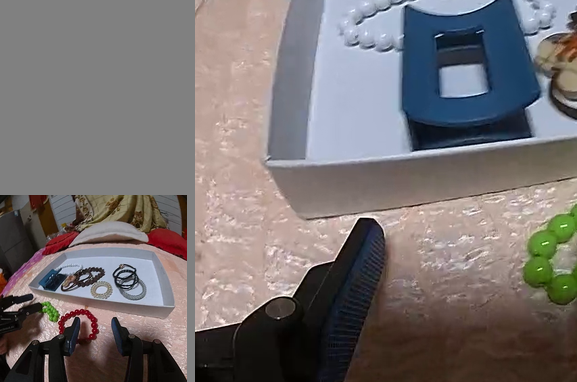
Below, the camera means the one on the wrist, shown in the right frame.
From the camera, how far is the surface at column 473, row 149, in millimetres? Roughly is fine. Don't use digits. One hundred twenty-two millimetres
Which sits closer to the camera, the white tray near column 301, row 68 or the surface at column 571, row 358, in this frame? The surface at column 571, row 358
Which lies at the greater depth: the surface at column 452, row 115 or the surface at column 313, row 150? The surface at column 313, row 150
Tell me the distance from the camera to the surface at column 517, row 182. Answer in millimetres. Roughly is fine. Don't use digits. One hundred forty millimetres
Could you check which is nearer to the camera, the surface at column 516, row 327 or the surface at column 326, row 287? The surface at column 326, row 287
